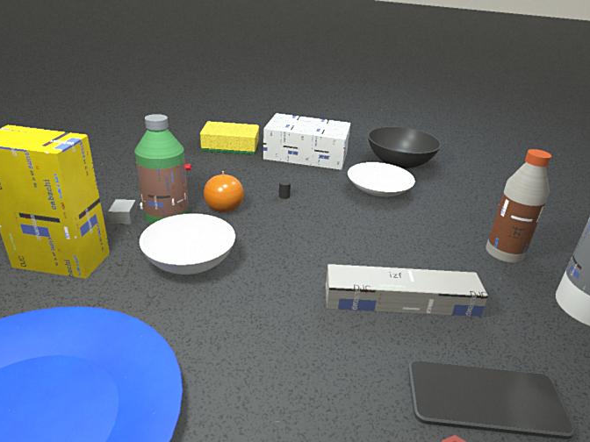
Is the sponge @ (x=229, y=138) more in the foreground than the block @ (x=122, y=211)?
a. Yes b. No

b. No

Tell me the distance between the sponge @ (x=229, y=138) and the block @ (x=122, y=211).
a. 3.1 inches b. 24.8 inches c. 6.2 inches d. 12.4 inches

d. 12.4 inches

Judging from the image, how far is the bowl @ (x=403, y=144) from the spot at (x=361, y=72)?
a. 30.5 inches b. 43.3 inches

a. 30.5 inches

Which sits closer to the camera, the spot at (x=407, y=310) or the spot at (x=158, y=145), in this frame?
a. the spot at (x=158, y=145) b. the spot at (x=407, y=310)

b. the spot at (x=407, y=310)

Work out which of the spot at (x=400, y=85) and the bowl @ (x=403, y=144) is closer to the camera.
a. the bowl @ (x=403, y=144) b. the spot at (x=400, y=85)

a. the bowl @ (x=403, y=144)

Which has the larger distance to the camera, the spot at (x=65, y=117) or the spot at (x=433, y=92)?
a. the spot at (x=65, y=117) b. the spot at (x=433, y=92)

b. the spot at (x=433, y=92)

